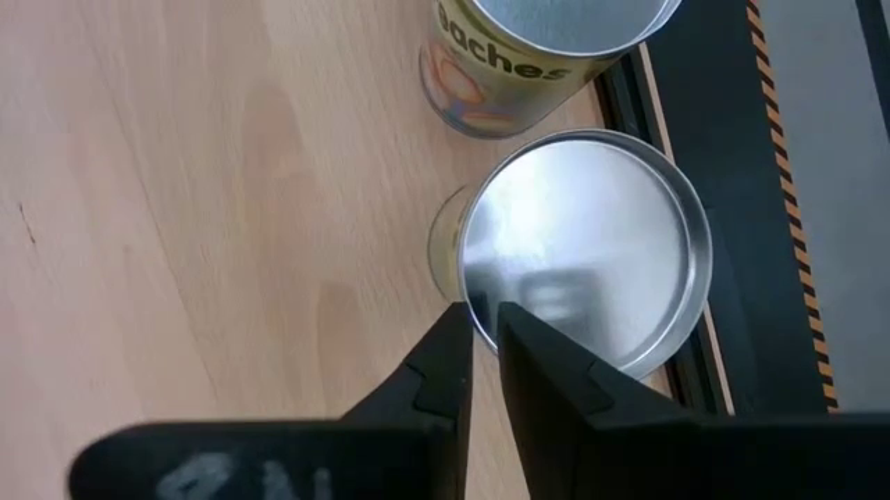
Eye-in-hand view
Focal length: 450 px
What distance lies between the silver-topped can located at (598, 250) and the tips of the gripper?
Approx. 4.8 cm
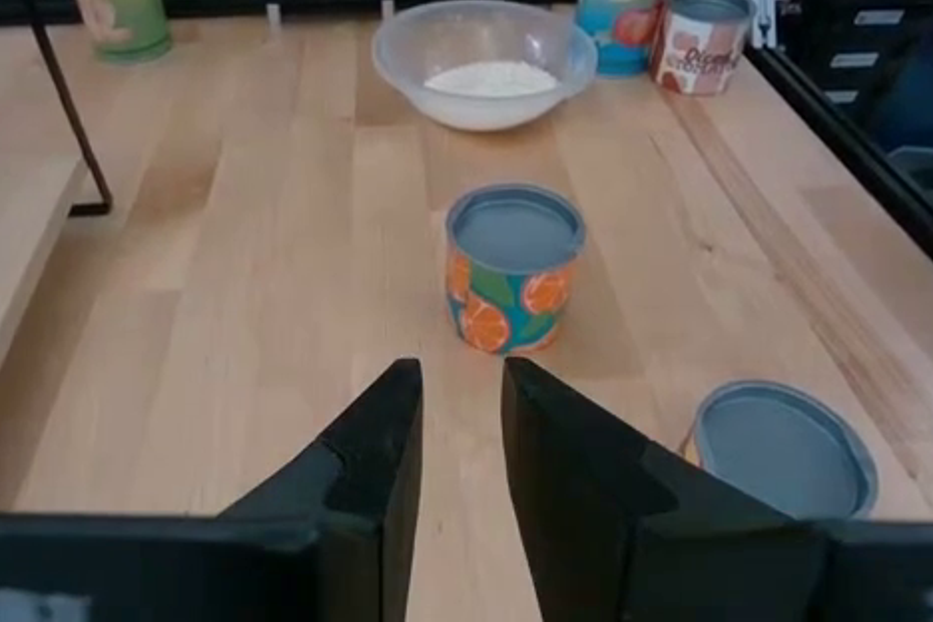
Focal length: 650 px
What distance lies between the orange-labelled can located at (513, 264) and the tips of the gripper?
Approx. 18.8 cm
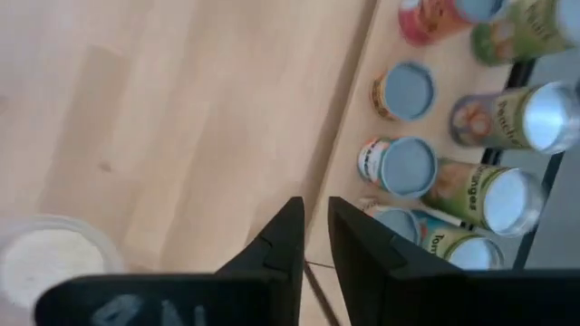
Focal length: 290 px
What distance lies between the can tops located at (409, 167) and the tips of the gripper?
Approx. 23.1 cm
